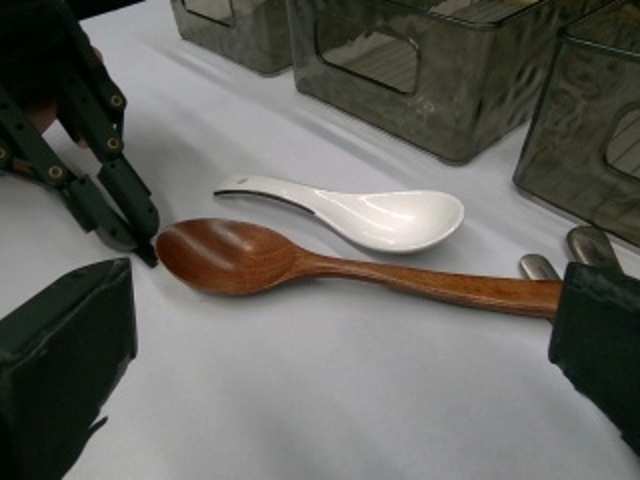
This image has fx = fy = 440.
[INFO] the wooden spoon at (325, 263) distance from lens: 19 cm
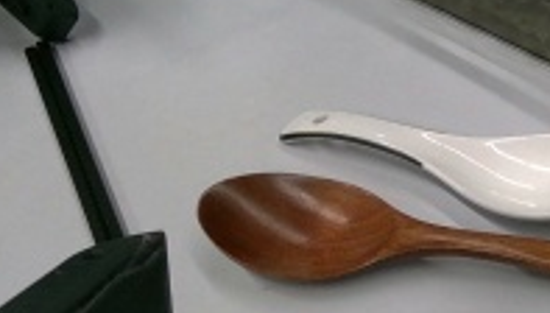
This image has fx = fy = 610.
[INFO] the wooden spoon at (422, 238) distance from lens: 18 cm
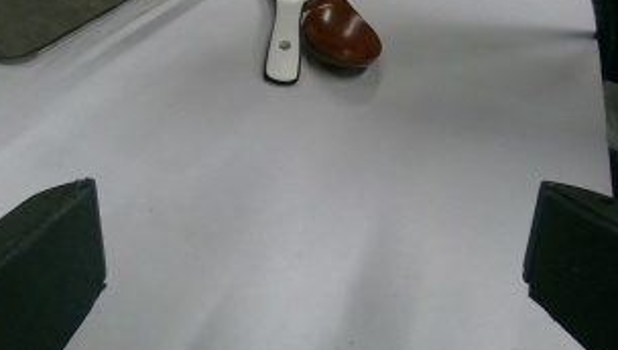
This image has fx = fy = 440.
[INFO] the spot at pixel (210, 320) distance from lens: 13 cm
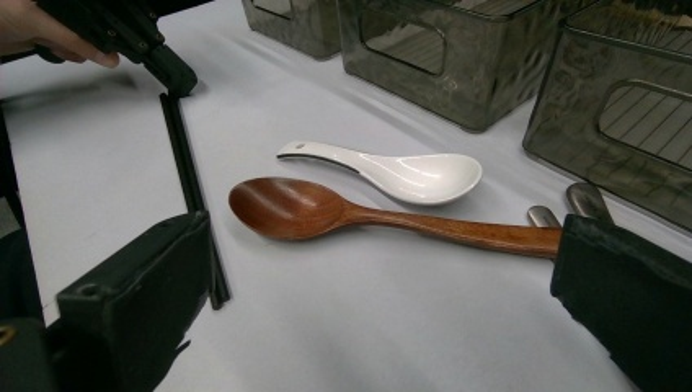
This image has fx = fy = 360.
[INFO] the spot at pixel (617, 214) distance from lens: 18 cm
